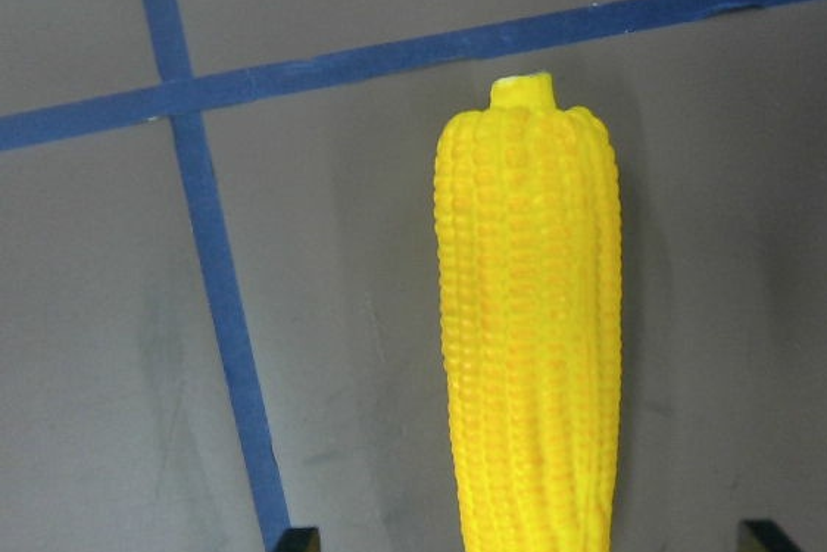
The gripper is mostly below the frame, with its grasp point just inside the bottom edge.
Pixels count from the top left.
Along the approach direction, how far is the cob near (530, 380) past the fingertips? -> To be level with the cob near (530, 380), the gripper must still advance 0.018m.
